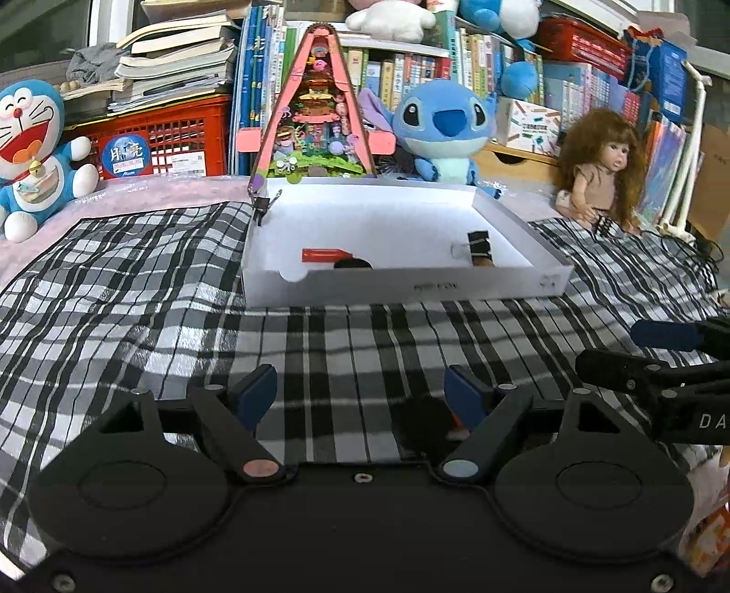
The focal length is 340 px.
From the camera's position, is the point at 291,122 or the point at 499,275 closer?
the point at 499,275

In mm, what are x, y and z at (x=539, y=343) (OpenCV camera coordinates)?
(141, 45, 242)

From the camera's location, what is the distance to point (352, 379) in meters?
0.20

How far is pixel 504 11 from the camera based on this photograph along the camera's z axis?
1.416ft

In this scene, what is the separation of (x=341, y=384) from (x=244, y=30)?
51.9 centimetres

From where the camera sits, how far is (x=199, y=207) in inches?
15.50

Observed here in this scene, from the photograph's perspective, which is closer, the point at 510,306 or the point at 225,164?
the point at 510,306

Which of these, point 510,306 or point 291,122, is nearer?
point 510,306

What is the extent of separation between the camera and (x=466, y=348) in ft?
0.76

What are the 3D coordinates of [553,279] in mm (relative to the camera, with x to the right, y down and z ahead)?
(181, -7, 287)

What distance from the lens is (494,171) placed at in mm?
561

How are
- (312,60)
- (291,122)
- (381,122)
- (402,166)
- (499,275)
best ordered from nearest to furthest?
(499,275), (312,60), (291,122), (381,122), (402,166)

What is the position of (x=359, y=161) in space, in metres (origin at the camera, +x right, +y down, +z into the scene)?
(-0.004, -0.174, 0.449)

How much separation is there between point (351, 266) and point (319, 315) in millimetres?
65

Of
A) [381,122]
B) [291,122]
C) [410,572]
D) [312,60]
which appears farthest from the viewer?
[381,122]

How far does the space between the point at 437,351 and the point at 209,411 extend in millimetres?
176

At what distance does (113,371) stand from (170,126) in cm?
43.8

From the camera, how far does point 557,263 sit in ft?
1.01

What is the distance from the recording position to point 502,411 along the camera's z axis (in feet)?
0.27

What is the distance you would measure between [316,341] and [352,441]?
0.08m

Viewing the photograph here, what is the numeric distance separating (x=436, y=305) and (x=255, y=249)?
0.17m

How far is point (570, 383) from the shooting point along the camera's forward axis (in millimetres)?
208

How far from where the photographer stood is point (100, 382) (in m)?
0.16
